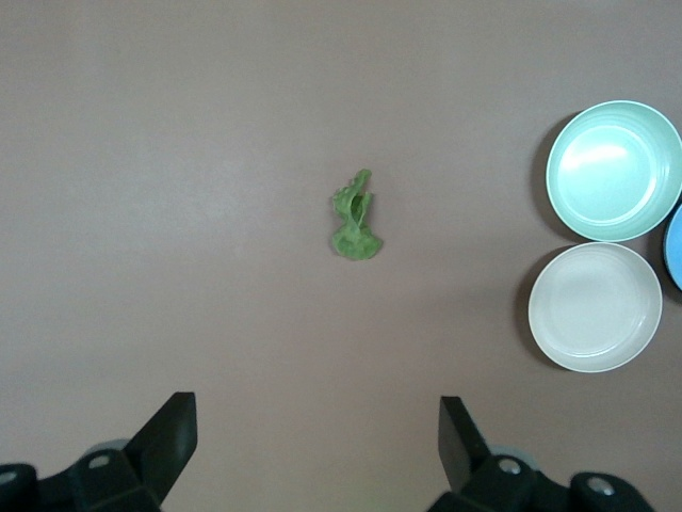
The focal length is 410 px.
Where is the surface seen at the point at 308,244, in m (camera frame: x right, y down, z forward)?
(-0.054, -0.024, 0.624)

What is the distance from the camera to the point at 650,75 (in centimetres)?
59.5

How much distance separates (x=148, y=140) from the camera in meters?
0.606

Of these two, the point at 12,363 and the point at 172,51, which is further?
the point at 12,363

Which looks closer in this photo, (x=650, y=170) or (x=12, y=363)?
(x=650, y=170)

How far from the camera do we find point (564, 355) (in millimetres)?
626

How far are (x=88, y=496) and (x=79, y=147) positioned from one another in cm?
65.2

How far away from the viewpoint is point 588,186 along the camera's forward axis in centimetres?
60.4

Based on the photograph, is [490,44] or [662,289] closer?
[490,44]

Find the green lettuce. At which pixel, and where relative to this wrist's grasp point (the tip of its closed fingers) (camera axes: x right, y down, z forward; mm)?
[355,218], offset (26, -123, 426)

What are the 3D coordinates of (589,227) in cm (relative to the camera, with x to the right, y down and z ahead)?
(36.1, -4.8, 60.3)

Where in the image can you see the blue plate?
(675, 251)

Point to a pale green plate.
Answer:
(615, 169)

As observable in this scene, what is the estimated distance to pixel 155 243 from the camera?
2.047 ft

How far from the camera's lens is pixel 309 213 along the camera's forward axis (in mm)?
619

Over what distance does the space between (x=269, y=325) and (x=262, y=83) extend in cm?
36.0

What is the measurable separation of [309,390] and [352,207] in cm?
29.4

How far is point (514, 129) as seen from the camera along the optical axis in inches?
23.78

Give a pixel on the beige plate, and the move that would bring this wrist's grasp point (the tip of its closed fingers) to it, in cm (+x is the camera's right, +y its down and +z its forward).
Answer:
[595, 306], offset (39.4, 0.8, 46.3)

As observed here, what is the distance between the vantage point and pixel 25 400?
0.653m

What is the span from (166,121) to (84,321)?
334 millimetres
